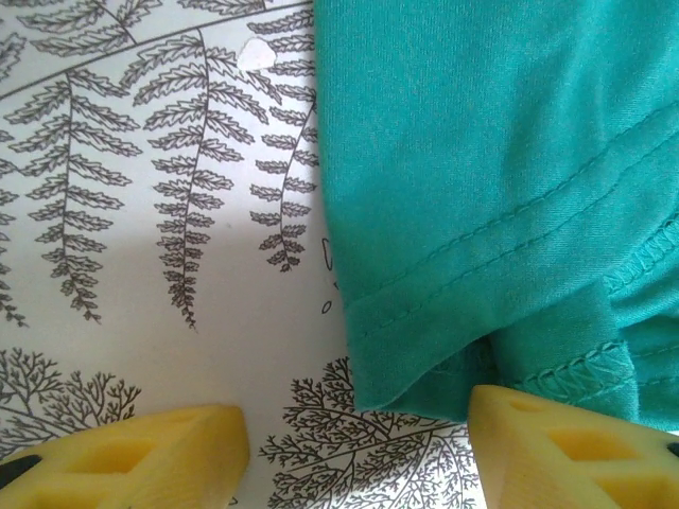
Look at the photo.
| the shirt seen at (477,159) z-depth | 86 millimetres |
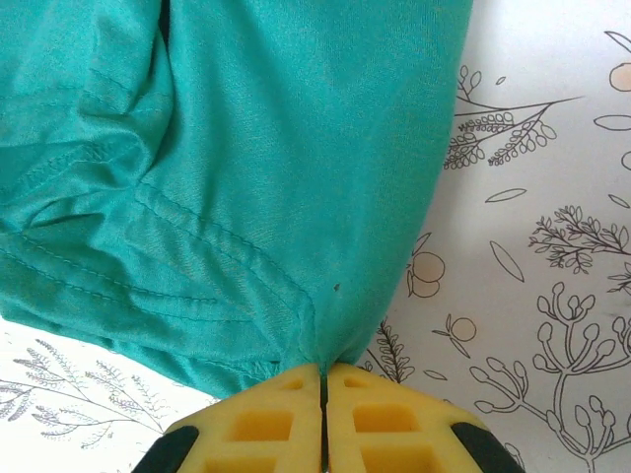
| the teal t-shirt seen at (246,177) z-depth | 121 millimetres |
